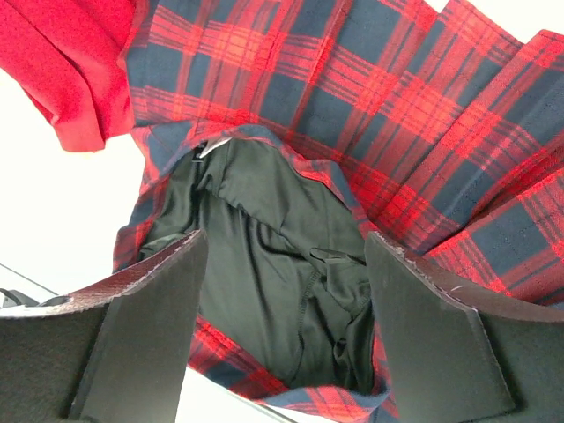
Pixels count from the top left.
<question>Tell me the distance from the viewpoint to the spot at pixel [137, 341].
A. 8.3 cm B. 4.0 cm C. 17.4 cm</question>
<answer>A</answer>
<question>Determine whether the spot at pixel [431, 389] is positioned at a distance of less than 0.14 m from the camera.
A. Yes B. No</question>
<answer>A</answer>
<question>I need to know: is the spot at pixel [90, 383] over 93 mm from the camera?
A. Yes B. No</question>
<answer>B</answer>
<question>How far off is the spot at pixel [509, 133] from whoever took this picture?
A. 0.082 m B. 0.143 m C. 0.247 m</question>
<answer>C</answer>
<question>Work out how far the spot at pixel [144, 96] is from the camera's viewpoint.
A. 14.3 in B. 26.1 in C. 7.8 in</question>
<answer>A</answer>
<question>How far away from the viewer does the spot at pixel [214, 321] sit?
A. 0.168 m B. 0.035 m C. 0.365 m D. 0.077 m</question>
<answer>C</answer>
